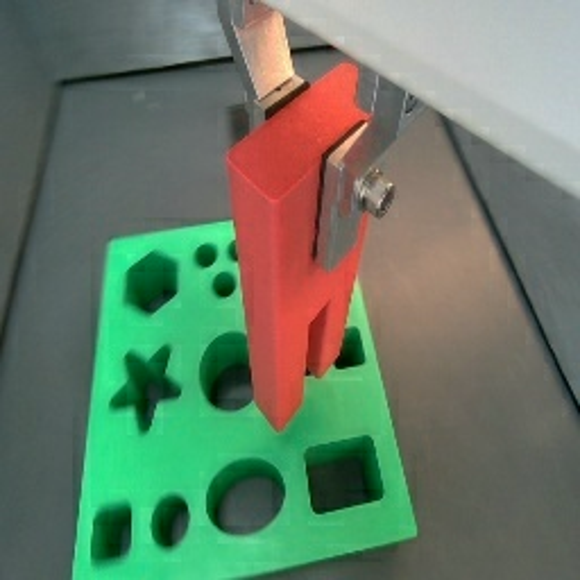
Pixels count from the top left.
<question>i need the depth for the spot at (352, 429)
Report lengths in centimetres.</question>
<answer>About 26.8 centimetres.</answer>
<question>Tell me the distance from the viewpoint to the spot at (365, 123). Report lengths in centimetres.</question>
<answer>Approximately 12.0 centimetres.</answer>
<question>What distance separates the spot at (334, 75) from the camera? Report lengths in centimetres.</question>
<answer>The depth is 13.6 centimetres.</answer>
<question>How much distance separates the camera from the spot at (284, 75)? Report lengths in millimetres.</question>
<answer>Maybe 130 millimetres.</answer>
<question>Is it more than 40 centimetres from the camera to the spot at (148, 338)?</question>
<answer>Nope.</answer>
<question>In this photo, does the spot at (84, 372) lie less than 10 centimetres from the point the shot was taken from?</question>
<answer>Nope.</answer>
